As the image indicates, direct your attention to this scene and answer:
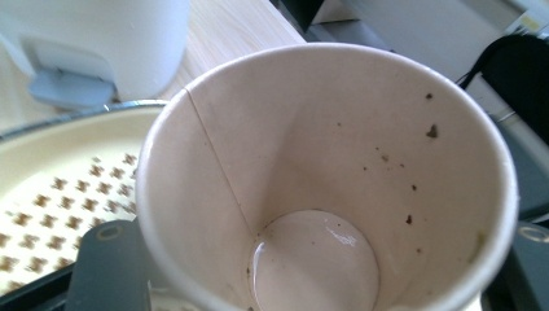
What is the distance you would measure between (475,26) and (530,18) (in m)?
0.174

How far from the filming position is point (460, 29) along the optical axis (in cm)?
126.7

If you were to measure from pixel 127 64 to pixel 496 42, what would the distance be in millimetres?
889

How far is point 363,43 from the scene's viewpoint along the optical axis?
1.915 metres

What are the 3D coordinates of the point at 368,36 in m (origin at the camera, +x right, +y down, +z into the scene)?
(0.673, -0.842, 1.997)

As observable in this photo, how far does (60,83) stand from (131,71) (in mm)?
68

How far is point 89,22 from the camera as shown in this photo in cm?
22.8

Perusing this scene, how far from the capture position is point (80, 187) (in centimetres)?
15.5

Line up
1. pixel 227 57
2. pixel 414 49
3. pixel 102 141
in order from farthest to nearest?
pixel 414 49, pixel 227 57, pixel 102 141

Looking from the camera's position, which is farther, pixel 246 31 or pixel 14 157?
pixel 246 31

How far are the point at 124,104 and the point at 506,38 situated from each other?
916 millimetres

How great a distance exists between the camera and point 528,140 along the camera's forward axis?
1054mm

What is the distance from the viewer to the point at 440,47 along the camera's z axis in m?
1.350

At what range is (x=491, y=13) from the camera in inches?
46.08

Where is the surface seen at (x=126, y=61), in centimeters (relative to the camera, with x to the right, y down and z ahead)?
(-14.1, -9.0, 26.8)

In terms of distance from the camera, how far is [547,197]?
0.806 m

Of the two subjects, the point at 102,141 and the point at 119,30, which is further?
the point at 119,30
